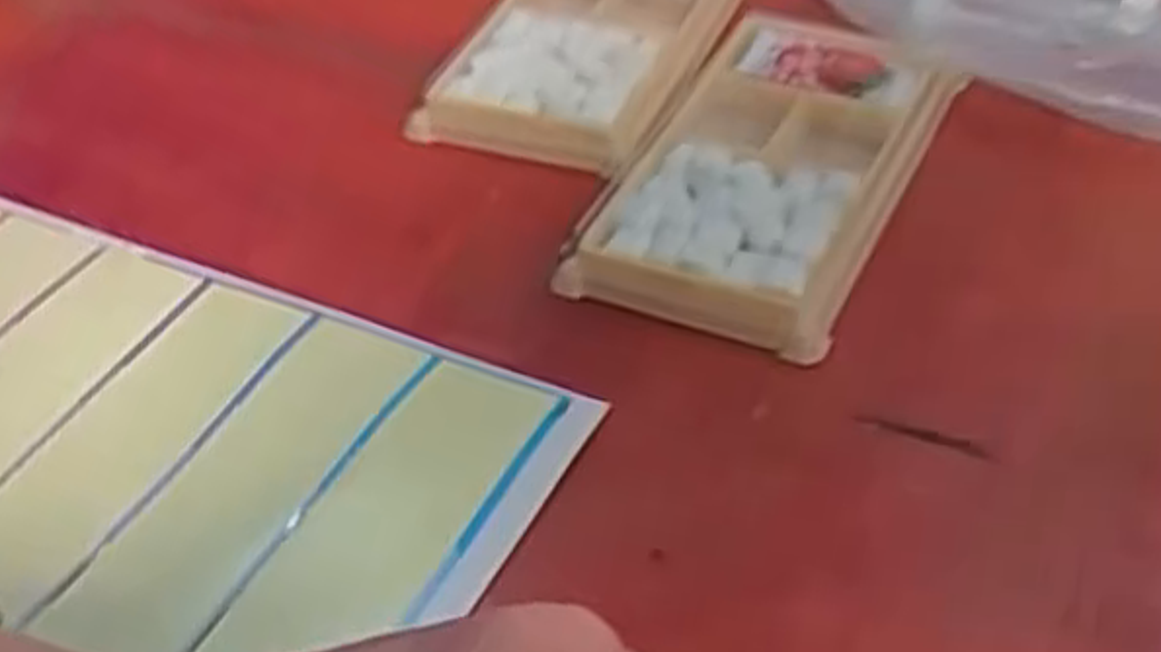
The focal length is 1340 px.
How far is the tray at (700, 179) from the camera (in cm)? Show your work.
Opposite edges: (836, 29), (684, 326)
Real size ~ 10.2 cm
Size in pixels = sqrt((836 - 684)**2 + (326 - 29)**2) = 334 px
Depth = focal length * real size / size in pixels = 1340 * 10.2 / 334 = 40.9 cm
